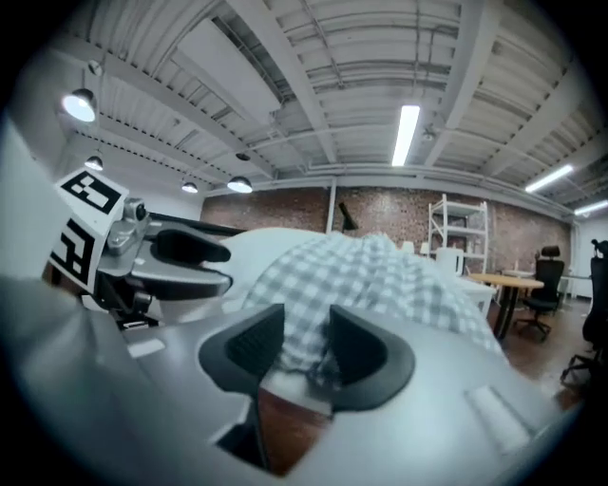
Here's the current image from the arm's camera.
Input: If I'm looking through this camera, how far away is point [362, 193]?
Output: 9.8 feet.
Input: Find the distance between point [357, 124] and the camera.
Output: 6.4 feet.
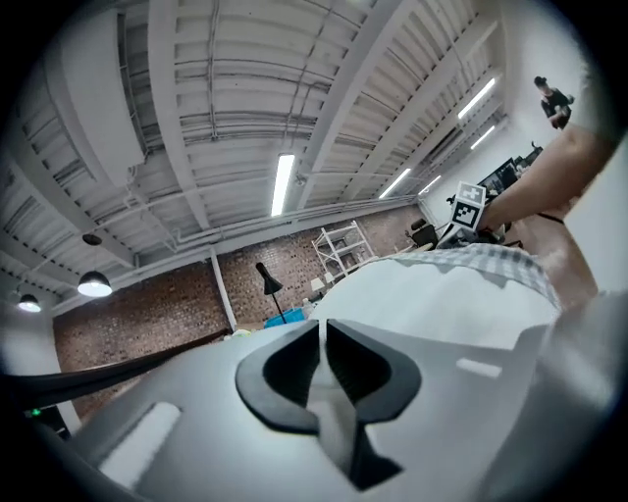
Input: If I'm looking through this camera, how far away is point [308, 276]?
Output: 10.2 feet.
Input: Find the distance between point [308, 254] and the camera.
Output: 10.9 feet.
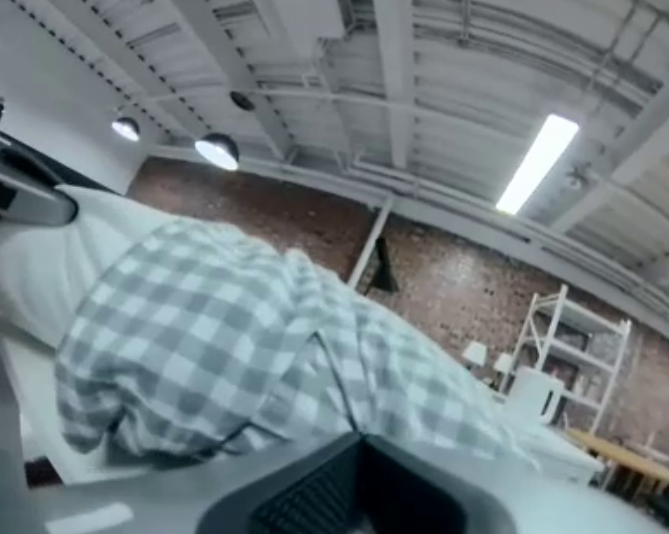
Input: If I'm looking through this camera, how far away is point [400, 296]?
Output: 9.9 feet.
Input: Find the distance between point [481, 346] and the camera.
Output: 6.5 feet.
